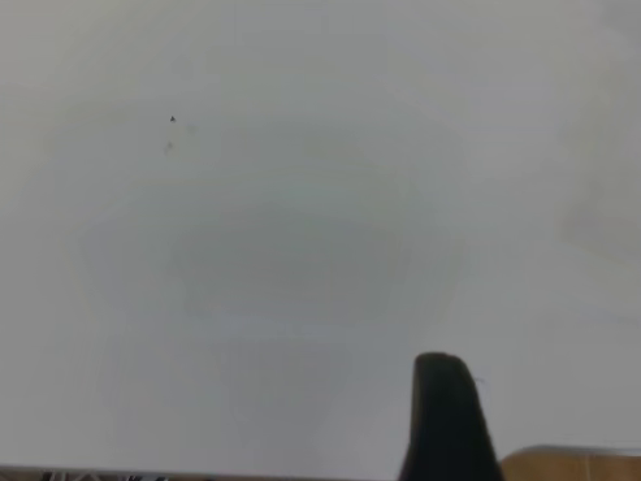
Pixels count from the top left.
<question>Pixel (163, 362) is how far from the camera? Use cm.</question>
<answer>Around 47.3 centimeters</answer>
<question>Depth estimate for pixel (277, 234), please. Use cm.</question>
<answer>Around 51.2 centimeters</answer>
<question>I want to know how far pixel (5, 161) is from the camera. Use cm.</question>
<answer>Around 52.3 centimeters</answer>
<question>does pixel (33, 281) sit further than 80 centimeters away from the lens
True or false?</question>
<answer>False</answer>
<question>quick q: pixel (390, 351) under 40 centimeters from the cam? True or false?</question>
<answer>False</answer>
<question>Quick sanity check: pixel (629, 174) more than 70 centimeters out from the camera? True or false?</question>
<answer>False</answer>
